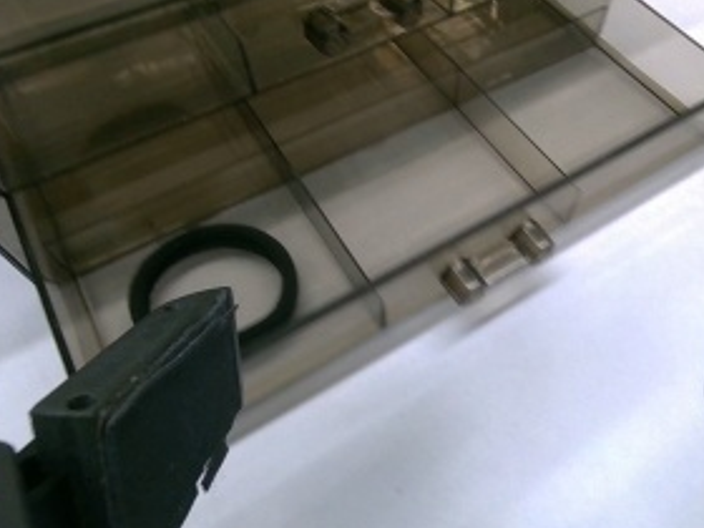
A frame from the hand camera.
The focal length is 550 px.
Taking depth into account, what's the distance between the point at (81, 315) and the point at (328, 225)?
About 7.6 cm

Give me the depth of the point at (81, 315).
About 16.9 cm

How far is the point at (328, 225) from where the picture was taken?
About 17.4 cm

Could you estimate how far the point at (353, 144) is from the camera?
About 19.9 cm

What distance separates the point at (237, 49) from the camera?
About 15.4 cm

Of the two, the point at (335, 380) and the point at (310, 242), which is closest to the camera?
The point at (335, 380)

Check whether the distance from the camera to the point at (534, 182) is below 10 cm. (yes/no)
No

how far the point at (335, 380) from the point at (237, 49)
About 9.5 cm

